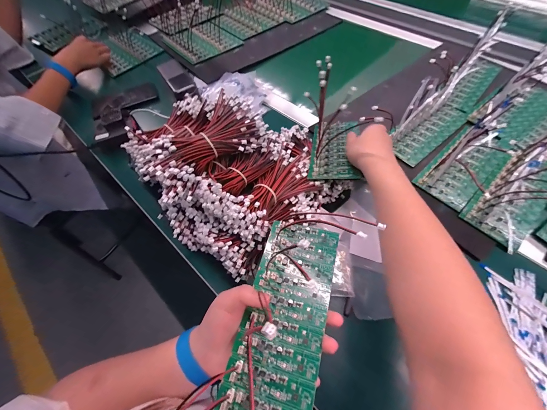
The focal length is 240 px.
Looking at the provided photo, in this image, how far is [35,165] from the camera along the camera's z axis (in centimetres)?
56.0

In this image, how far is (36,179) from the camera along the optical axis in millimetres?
621

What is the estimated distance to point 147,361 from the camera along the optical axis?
25.9 cm

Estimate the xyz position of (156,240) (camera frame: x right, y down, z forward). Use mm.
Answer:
(-563, 171, 1138)

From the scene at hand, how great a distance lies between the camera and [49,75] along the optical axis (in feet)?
1.800

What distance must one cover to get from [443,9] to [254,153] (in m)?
1.309

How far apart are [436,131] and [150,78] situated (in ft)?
2.133

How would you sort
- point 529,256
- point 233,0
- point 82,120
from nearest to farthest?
1. point 529,256
2. point 82,120
3. point 233,0

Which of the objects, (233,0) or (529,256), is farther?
(233,0)

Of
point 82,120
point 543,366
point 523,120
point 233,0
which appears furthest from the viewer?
point 233,0

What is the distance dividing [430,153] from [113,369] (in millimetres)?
571

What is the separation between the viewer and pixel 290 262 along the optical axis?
0.275m

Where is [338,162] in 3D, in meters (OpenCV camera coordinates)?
(0.102, -0.067, 0.373)

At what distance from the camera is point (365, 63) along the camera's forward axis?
70.0 centimetres

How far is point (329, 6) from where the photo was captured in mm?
742

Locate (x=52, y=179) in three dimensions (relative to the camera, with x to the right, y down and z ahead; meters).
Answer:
(-0.590, -0.069, 0.632)

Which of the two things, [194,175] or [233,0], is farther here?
[233,0]

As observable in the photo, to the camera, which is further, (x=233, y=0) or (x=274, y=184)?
(x=233, y=0)

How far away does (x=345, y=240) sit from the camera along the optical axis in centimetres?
35.9

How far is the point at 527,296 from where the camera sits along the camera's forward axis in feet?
1.041

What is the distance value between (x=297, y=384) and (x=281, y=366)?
0.020 meters

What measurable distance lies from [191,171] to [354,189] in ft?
0.883

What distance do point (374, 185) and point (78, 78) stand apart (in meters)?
0.701
